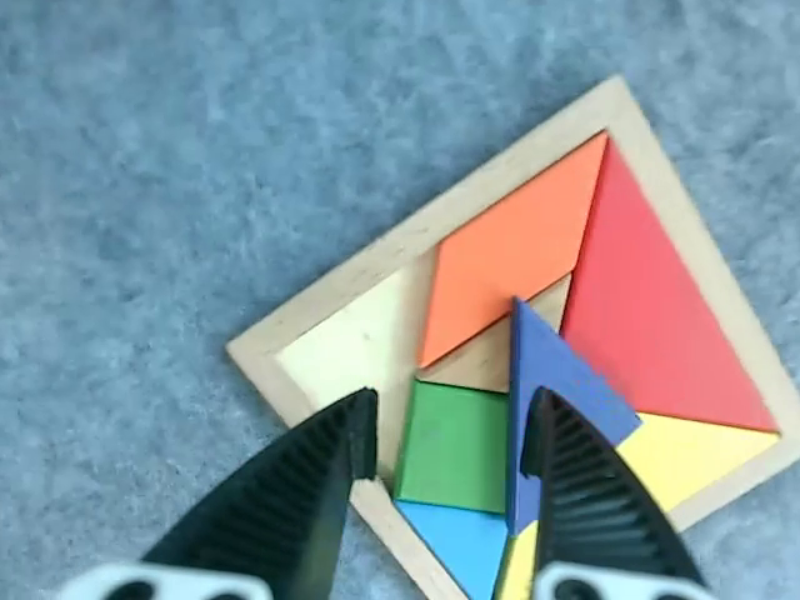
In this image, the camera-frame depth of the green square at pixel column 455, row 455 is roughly 6.0 inches.
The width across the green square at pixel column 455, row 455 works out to 1.1 inches.
